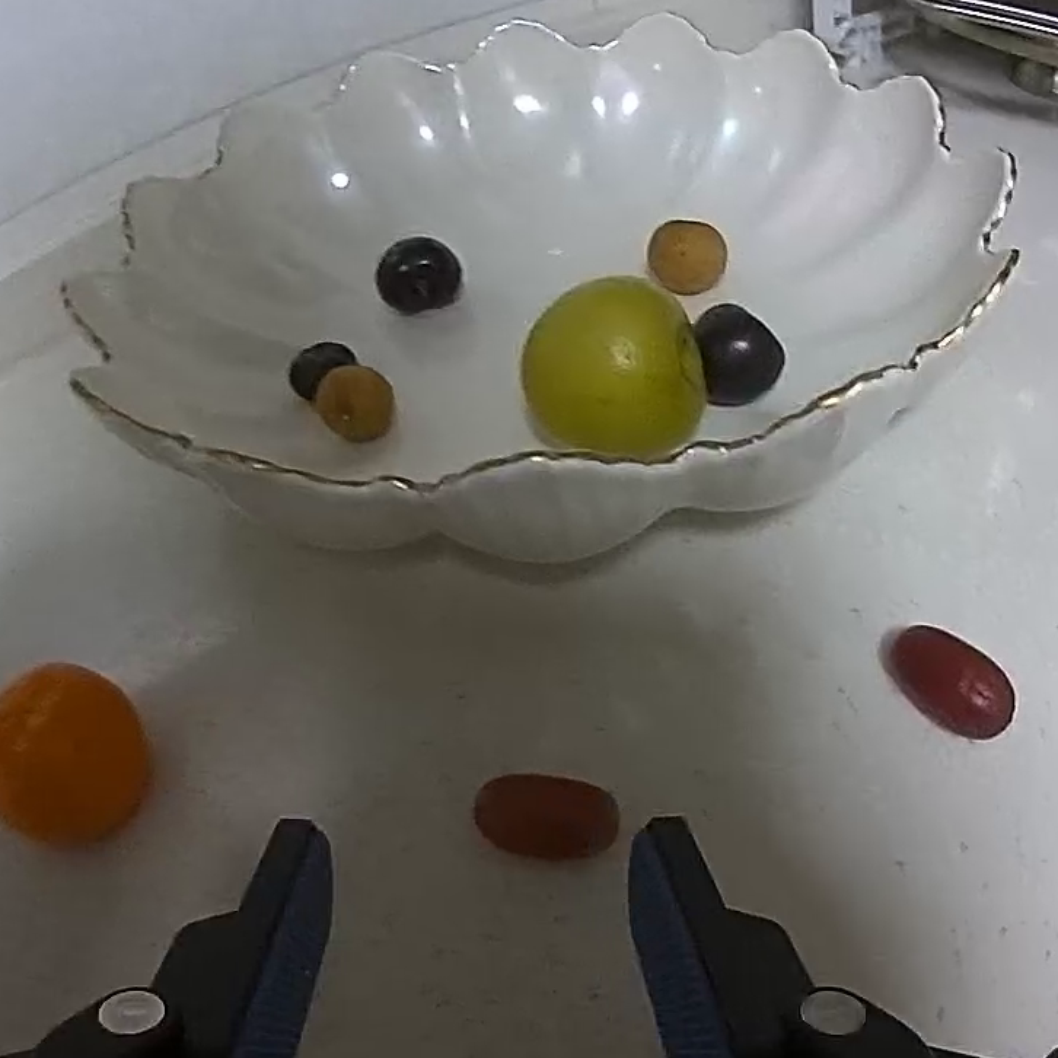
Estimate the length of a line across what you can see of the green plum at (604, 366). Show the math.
Actual span: about 4.5 cm
Opposite edges: (520, 366), (701, 366)
Span in the image = 701 - 520 = 181 px
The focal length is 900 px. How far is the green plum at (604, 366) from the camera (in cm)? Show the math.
Distance = focal length * actual span / span in the image = 900 * 4.5 / 181 = 22.4 cm
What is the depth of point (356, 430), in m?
0.256
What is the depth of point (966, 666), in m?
0.173
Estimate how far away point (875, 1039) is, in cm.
7.0
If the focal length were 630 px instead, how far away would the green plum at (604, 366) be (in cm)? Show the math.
Distance = focal length * actual span / span in the image = 630 * 4.5 / 181 = 15.7 cm
